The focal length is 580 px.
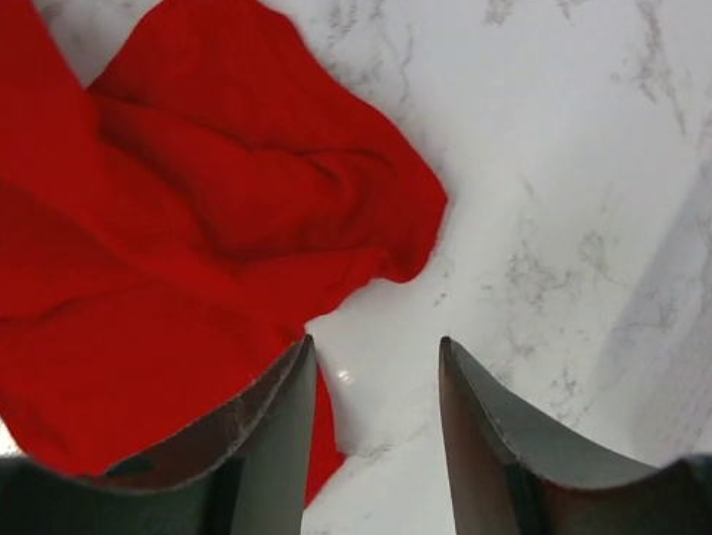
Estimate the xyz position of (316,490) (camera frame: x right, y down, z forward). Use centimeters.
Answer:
(-2.3, 12.9, 33.2)

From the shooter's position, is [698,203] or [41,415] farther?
[698,203]

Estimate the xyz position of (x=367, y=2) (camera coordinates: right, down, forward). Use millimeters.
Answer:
(7, -158, 343)

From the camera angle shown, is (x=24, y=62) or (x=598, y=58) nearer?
(x=24, y=62)

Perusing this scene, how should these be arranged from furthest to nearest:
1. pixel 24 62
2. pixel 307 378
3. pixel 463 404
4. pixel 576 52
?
1. pixel 576 52
2. pixel 24 62
3. pixel 307 378
4. pixel 463 404

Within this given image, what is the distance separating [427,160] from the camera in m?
0.346

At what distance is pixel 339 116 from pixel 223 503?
287 mm

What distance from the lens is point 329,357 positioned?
1.127 feet

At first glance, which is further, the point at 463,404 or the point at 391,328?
the point at 391,328

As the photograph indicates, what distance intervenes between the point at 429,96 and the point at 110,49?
186 millimetres

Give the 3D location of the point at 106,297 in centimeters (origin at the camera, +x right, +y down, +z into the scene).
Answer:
(-14.0, 1.7, 32.8)

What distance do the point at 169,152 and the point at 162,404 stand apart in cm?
14.3

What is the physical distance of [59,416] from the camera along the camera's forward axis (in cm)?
33.0

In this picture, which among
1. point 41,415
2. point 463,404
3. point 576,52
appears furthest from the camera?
point 576,52

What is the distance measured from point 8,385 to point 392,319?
221 mm

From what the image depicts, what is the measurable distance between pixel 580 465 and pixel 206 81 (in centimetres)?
30.5

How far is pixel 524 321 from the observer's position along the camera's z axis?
35.1 centimetres

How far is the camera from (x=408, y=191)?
0.337 meters

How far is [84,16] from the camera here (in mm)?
332

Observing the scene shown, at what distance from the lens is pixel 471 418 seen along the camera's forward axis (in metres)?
0.094

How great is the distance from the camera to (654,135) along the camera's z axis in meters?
0.355

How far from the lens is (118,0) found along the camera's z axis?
13.12 inches

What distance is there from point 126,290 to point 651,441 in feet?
1.099
